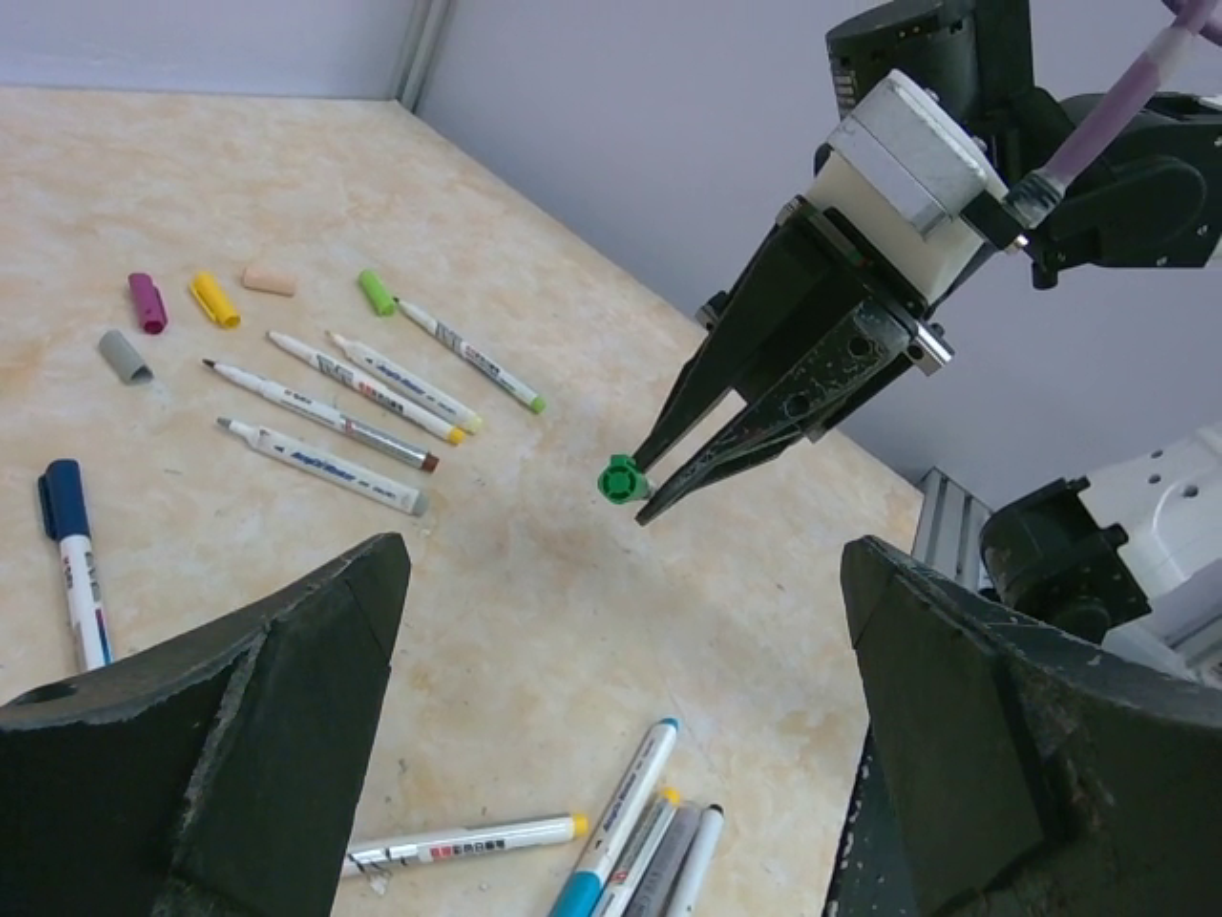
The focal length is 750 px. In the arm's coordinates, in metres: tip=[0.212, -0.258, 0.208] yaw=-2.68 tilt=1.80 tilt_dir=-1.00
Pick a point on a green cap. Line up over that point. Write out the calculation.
Green cap: at (379, 297)
Spot straight below the gripper: below the image
Offset right in the image ≈ -0.112 m
Offset up in the image ≈ 0.374 m
Image right, in the arm's axes = (cos(yaw), sin(yaw)) = (cos(-2.68), sin(-2.68)) = (-0.895, -0.445)
Image up, in the arm's axes = (-sin(yaw), cos(yaw)) = (0.445, -0.895)
Move = offset right × image right + offset up × image up = -0.112 × (-0.895, -0.445) + 0.374 × (0.445, -0.895) = (0.267, -0.285) m
Goal = tip + move = (0.212, -0.258) + (0.267, -0.285) = (0.479, -0.543) m
Distance to move = √(0.267² + (-0.285)²) = 0.391 m
Lined up already (within 0.02 m)? 0.391 ≥ 0.02, so no
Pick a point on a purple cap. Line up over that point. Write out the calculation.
Purple cap: at (149, 310)
Spot straight below the gripper: below the image
Offset right in the image ≈ -0.207 m
Offset up in the image ≈ 0.259 m
Image right, in the arm's axes = (cos(yaw), sin(yaw)) = (cos(-2.68), sin(-2.68)) = (-0.895, -0.445)
Image up, in the arm's axes = (-sin(yaw), cos(yaw)) = (0.445, -0.895)
Move = offset right × image right + offset up × image up = -0.207 × (-0.895, -0.445) + 0.259 × (0.445, -0.895) = (0.301, -0.140) m
Goal = tip + move = (0.212, -0.258) + (0.301, -0.140) = (0.513, -0.398) m
Distance to move = √(0.301² + (-0.140)²) = 0.332 m
Lined up already (within 0.02 m)? 0.332 ≥ 0.02, so no
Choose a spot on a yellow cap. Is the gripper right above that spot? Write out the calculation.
Yellow cap: at (205, 291)
Spot straight below the gripper: below the image
Offset right in the image ≈ -0.196 m
Offset up in the image ≈ 0.298 m
Image right, in the arm's axes = (cos(yaw), sin(yaw)) = (cos(-2.68), sin(-2.68)) = (-0.895, -0.445)
Image up, in the arm's axes = (-sin(yaw), cos(yaw)) = (0.445, -0.895)
Move = offset right × image right + offset up × image up = -0.196 × (-0.895, -0.445) + 0.298 × (0.445, -0.895) = (0.308, -0.179) m
Goal = tip + move = (0.212, -0.258) + (0.308, -0.179) = (0.520, -0.437) m
Distance to move = √(0.308² + (-0.179)²) = 0.356 m
Lined up (within 0.02 m)? 0.356 ≥ 0.02, so no
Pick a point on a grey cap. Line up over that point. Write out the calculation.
Grey cap: at (117, 352)
Spot straight below the gripper: below the image
Offset right in the image ≈ -0.203 m
Offset up in the image ≈ 0.221 m
Image right, in the arm's axes = (cos(yaw), sin(yaw)) = (cos(-2.68), sin(-2.68)) = (-0.895, -0.445)
Image up, in the arm's axes = (-sin(yaw), cos(yaw)) = (0.445, -0.895)
Move = offset right × image right + offset up × image up = -0.203 × (-0.895, -0.445) + 0.221 × (0.445, -0.895) = (0.280, -0.107) m
Goal = tip + move = (0.212, -0.258) + (0.280, -0.107) = (0.492, -0.365) m
Distance to move = √(0.280² + (-0.107)²) = 0.300 m
Lined up already (within 0.02 m)? 0.300 ≥ 0.02, so no
